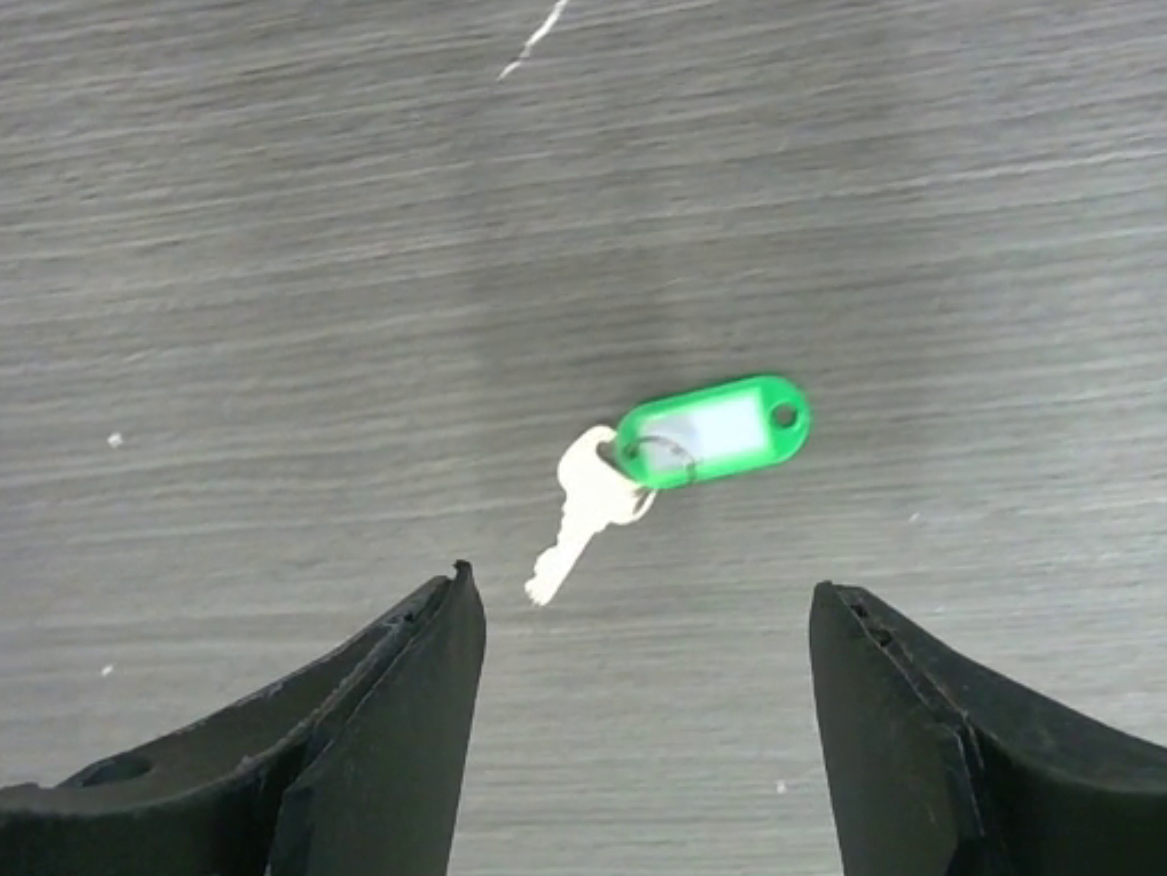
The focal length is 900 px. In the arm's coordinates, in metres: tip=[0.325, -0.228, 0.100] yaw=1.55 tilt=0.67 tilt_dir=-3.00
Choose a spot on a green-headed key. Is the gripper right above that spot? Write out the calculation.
Green-headed key: pixel (741, 425)
Where the gripper would land: (694, 492)
Error right in the image ~ 0.013 m
Error up in the image ~ 0.018 m
Image right, in the arm's axes = (cos(yaw), sin(yaw)) = (cos(1.55), sin(1.55)) = (0.021, 1.000)
Image up, in the arm's axes = (-sin(yaw), cos(yaw)) = (-1.000, 0.021)
Move = error right * image right + error up * image up = 0.013 * (0.021, 1.000) + 0.018 * (-1.000, 0.021) = (-0.018, 0.013) m
New position = tip + move = (0.325, -0.228) + (-0.018, 0.013) = (0.307, -0.215) m
Length of the move = sqrt((-0.018)**2 + 0.013**2) = 0.022 m
Lined up (within 0.02 m)? 0.022 >= 0.02, so no
